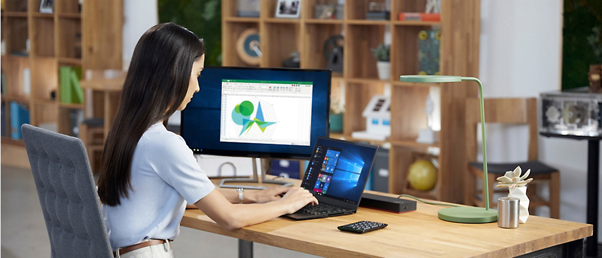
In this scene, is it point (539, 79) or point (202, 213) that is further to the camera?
point (539, 79)

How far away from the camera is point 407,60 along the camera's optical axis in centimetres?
468

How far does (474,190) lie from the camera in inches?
169

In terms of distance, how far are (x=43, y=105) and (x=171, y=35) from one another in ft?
20.0

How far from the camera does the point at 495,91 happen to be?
4.61 m

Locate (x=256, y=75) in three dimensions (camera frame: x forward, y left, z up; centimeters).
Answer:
(251, 17, 20)

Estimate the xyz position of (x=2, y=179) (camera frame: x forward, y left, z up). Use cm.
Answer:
(659, 292, -49)

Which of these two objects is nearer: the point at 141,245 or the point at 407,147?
the point at 141,245

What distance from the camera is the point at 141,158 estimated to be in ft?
5.86

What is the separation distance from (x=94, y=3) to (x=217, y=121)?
441cm

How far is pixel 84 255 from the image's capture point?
165 centimetres

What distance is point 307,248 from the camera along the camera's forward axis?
176 cm

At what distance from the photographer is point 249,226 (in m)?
1.94

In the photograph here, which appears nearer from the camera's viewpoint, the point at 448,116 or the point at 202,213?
the point at 202,213

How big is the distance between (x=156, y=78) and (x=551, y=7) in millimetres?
3304

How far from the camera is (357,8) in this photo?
482 centimetres

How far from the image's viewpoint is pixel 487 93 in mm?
4664

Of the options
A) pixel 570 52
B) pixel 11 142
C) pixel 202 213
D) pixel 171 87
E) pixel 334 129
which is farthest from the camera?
pixel 11 142

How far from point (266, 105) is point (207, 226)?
25.2 inches

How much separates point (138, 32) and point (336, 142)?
15.7ft

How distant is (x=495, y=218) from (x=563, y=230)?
0.62ft

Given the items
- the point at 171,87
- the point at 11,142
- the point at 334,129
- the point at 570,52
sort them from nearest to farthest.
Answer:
the point at 171,87
the point at 570,52
the point at 334,129
the point at 11,142

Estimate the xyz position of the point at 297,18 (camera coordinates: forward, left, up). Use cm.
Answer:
(505, 3, 83)
